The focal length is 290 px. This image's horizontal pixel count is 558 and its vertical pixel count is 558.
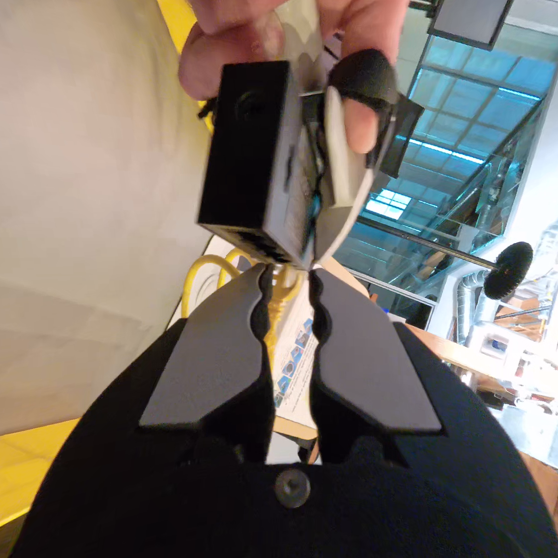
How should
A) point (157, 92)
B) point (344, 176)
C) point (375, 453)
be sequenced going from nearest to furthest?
point (375, 453), point (344, 176), point (157, 92)

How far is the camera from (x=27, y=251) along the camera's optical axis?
232mm

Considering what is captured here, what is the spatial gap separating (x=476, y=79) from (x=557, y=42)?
112.6cm

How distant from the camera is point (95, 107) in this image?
0.242 m

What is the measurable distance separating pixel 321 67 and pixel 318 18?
19mm

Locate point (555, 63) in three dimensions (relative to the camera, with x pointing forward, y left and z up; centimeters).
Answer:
(390.7, -382.2, 294.8)

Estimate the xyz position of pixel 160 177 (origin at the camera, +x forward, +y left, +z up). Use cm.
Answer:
(33.8, 13.4, 11.3)

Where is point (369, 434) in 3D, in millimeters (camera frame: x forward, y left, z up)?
(61, -20, -35)

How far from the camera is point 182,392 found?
0.227 ft

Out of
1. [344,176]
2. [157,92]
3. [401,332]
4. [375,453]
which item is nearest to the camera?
[375,453]

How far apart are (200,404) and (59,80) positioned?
260 millimetres

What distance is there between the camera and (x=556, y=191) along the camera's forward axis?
3.107m

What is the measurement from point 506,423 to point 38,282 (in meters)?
3.076

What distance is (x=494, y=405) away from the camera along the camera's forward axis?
303.3 centimetres

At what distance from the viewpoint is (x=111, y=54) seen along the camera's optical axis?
24.0 cm

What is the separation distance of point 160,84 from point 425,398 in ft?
1.145

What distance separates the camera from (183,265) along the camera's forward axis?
45.5cm

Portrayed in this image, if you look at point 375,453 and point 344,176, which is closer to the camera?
point 375,453

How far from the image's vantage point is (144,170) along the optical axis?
0.312 meters

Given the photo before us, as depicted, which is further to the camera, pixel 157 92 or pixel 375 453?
pixel 157 92

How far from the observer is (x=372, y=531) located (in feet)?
0.137

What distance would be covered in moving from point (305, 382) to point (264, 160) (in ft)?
1.671
